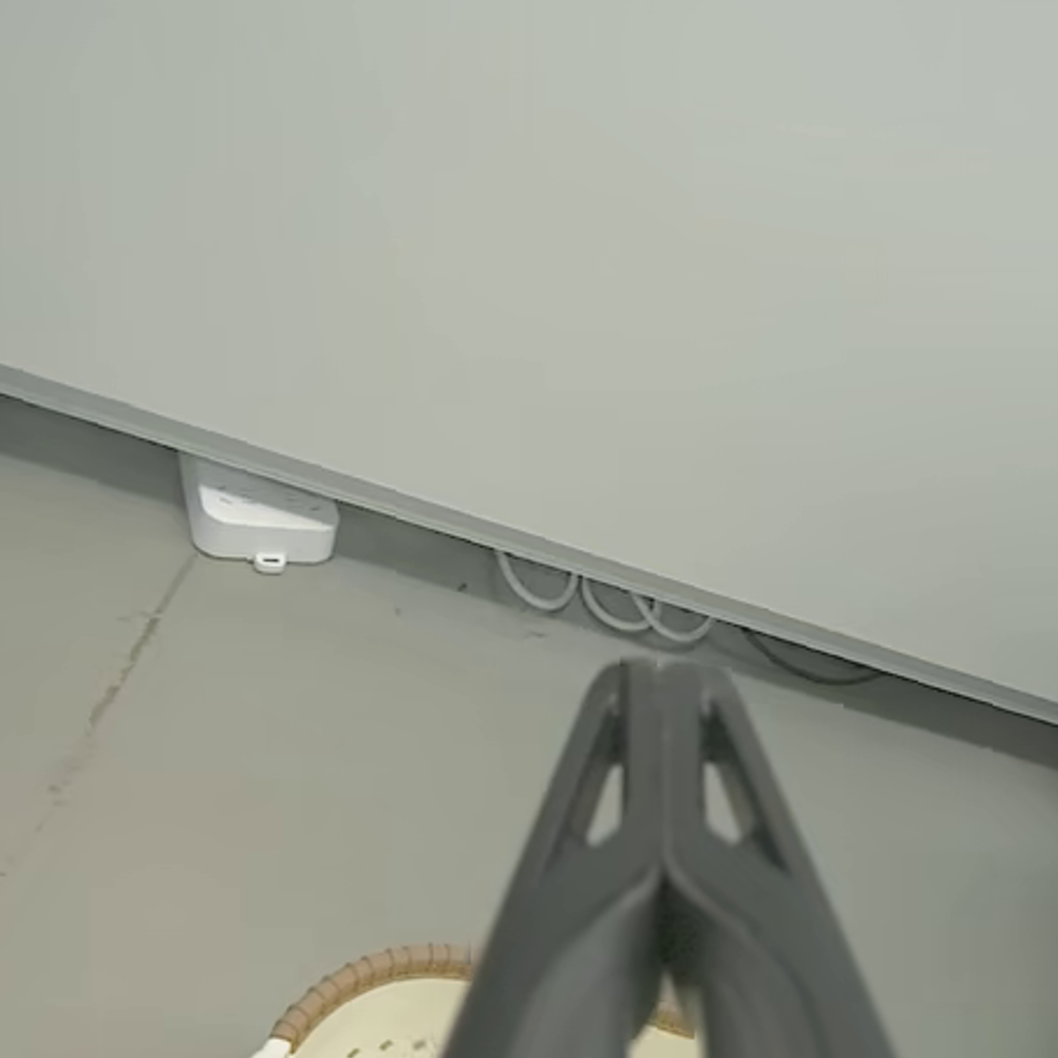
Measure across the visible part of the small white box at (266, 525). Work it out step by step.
Actual size ≈ 9.6 cm
Edges: (186, 501), (331, 545)
Size in pixels = √((331 - 186)² + (545 - 501)²) = 152 px
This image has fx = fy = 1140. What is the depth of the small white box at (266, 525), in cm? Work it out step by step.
Depth = focal length · actual size / size in pixels = 1140 · 9.6 / 152 = 72.0 cm
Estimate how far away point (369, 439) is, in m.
0.730
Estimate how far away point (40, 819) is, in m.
0.571
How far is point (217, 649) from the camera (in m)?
0.703
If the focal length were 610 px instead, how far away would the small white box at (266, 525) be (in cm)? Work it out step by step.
Depth = focal length · actual size / size in pixels = 610 · 9.6 / 152 = 38.5 cm
